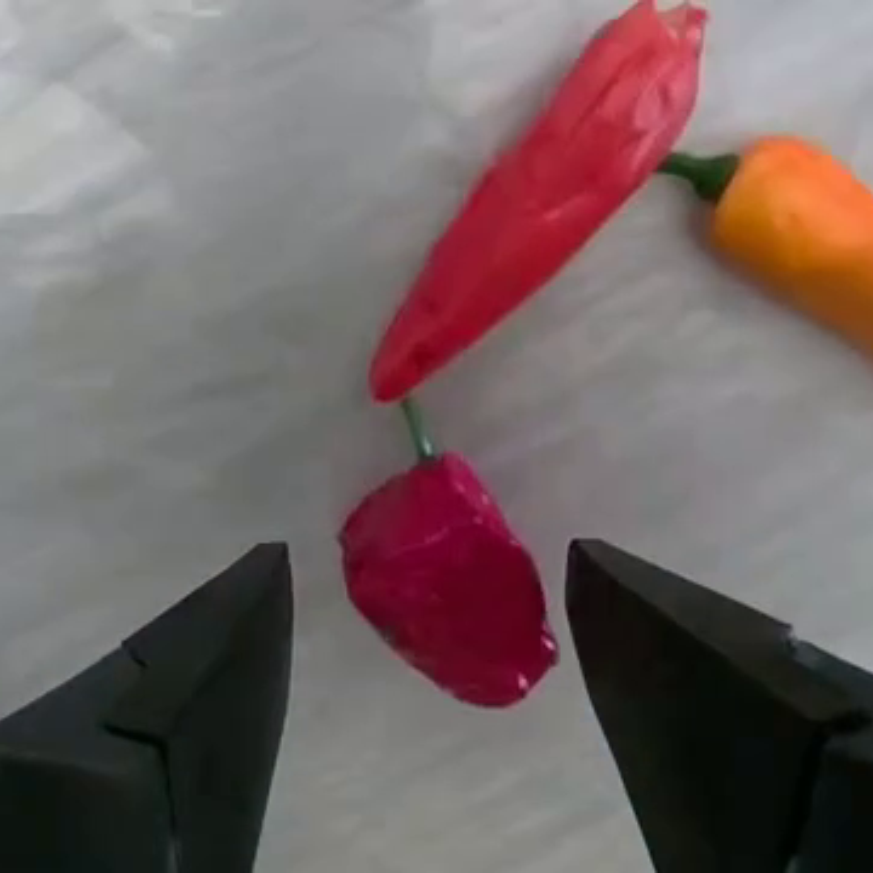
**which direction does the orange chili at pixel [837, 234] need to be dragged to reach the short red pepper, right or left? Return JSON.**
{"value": "left"}

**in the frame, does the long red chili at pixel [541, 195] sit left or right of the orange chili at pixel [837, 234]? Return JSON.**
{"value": "left"}

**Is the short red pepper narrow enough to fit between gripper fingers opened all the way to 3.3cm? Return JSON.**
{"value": true}

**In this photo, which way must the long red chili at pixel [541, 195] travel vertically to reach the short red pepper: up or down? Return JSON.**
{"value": "down"}

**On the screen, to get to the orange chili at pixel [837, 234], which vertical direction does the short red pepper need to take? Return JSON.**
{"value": "up"}

